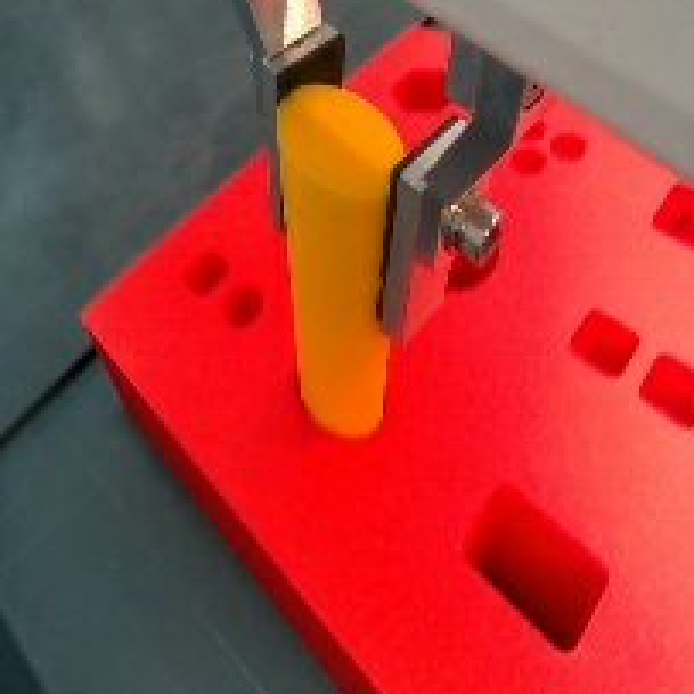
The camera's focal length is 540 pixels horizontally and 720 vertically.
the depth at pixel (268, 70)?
12.4 cm
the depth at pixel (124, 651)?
20.0 cm
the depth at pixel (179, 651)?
19.8 cm
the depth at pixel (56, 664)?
19.9 cm
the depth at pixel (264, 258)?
23.2 cm
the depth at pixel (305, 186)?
11.6 cm
